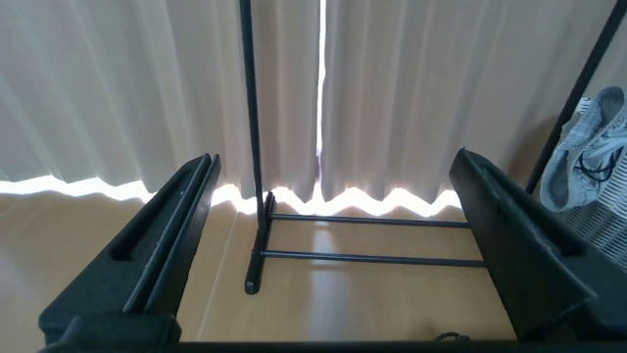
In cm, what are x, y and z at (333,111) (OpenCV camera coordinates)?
(7.1, -20.9, 101.8)

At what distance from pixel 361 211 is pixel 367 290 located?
333 millimetres

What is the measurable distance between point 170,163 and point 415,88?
899 millimetres

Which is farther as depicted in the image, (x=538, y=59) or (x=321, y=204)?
(x=321, y=204)

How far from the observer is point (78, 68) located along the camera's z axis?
3.255 ft

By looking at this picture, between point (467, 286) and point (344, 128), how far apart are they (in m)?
0.605

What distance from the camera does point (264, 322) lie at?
86.3 cm

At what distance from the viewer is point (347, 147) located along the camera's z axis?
3.630ft

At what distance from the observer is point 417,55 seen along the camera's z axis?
0.906 metres

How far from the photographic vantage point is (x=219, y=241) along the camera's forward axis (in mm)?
1094

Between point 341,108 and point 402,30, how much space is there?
27.8 cm

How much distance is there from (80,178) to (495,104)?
1.510 m

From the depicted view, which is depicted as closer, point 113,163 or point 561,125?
point 561,125

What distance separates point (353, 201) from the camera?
4.024ft

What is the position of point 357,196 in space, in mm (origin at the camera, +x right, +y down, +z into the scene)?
(175, 72, 1229)

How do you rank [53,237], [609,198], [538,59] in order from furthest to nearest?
[53,237]
[538,59]
[609,198]

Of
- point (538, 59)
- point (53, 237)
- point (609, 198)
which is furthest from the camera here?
point (53, 237)

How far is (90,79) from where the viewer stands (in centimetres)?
101.5

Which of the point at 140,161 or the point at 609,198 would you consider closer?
the point at 609,198

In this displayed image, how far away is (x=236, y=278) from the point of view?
38.32 inches

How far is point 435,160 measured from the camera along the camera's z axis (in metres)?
1.092

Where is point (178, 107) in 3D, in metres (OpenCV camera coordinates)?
(-0.436, -0.232, 1.063)

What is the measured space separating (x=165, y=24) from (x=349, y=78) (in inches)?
21.45
